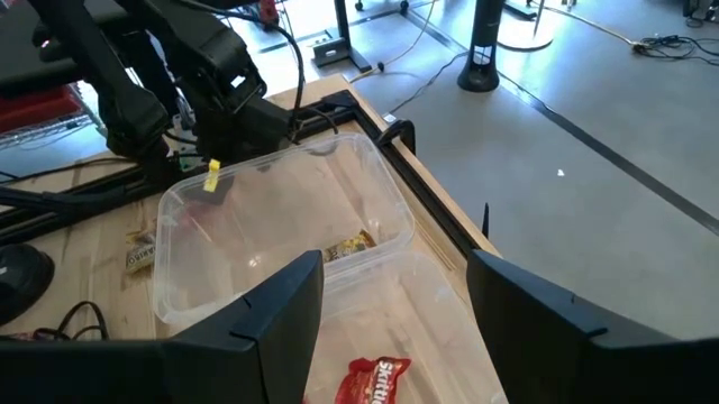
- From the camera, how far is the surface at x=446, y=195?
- About 56.1 centimetres.
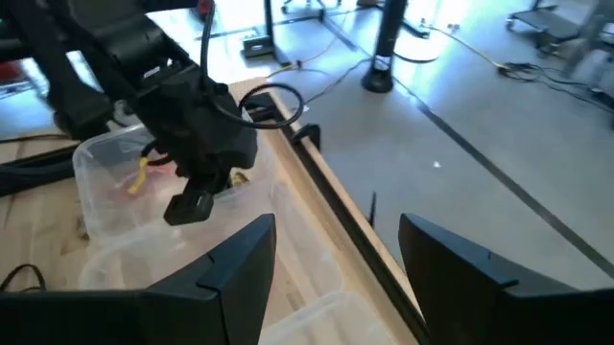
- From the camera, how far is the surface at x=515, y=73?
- About 251.2 centimetres.
